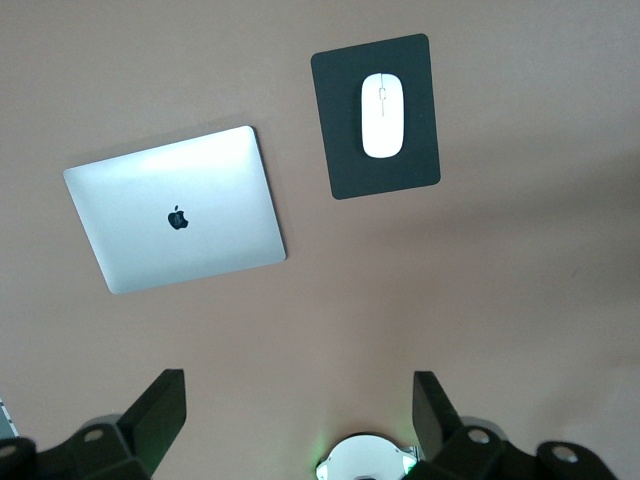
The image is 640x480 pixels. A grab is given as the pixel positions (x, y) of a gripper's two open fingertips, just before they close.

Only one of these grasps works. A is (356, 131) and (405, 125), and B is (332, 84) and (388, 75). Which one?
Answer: A

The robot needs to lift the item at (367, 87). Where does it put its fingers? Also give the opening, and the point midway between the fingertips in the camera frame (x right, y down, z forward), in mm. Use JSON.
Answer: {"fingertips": [[353, 118], [408, 115]], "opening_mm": 78, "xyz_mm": [83, -183, 554]}

